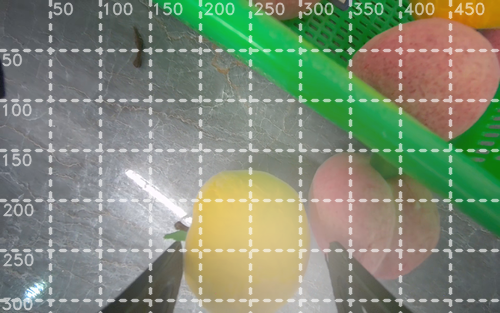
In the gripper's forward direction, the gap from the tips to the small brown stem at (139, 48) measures 4.0 inches.
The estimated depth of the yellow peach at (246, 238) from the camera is 3.4 inches.
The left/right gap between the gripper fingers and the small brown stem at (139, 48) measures 3.8 inches to the left.
